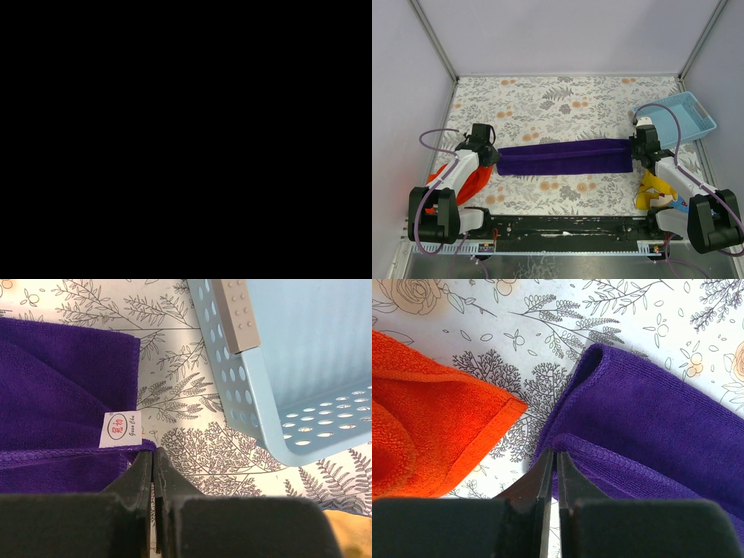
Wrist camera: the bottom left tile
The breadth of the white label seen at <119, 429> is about 2.3 cm.
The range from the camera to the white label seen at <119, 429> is 14.5 cm.
